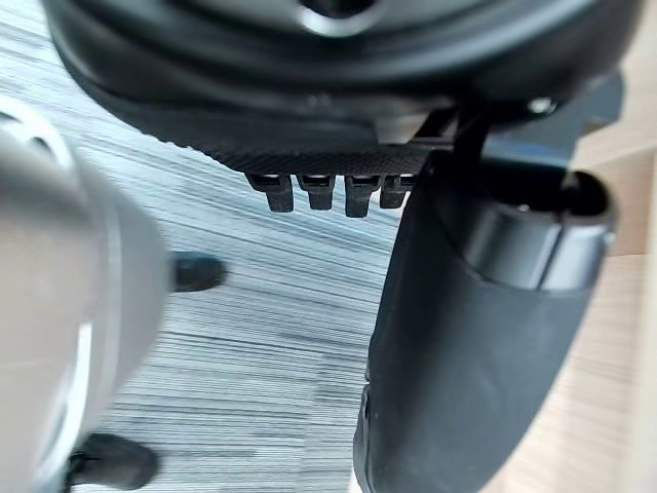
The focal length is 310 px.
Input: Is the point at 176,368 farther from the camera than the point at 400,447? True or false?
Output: true
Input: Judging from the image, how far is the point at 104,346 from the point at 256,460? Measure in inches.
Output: 21.5 inches
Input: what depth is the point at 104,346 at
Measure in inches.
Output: 5.4 inches
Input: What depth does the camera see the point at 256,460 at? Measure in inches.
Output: 22.5 inches
